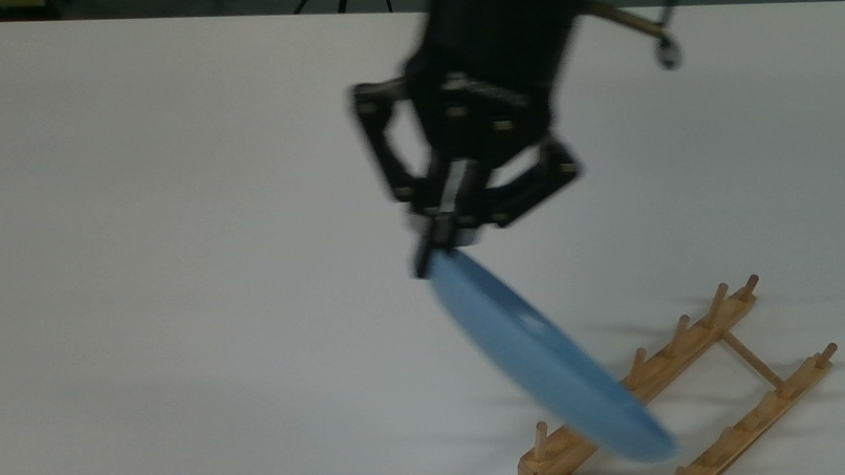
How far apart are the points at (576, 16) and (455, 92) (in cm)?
7.1
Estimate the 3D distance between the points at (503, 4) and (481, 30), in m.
0.016
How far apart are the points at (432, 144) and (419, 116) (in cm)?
1.5
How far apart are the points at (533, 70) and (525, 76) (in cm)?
0.5
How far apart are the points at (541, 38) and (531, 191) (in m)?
0.088
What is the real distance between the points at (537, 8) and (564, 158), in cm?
8.7
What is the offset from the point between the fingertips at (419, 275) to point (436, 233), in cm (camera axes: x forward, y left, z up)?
-1.3, -1.1, 2.2
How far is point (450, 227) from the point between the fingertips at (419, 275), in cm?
3.7
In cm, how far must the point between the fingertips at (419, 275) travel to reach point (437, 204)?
4.9
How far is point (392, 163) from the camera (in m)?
0.486
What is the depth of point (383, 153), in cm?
48.3
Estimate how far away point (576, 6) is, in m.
0.452
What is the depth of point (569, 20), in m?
0.453
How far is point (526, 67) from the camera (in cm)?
45.2
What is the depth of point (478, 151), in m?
0.487
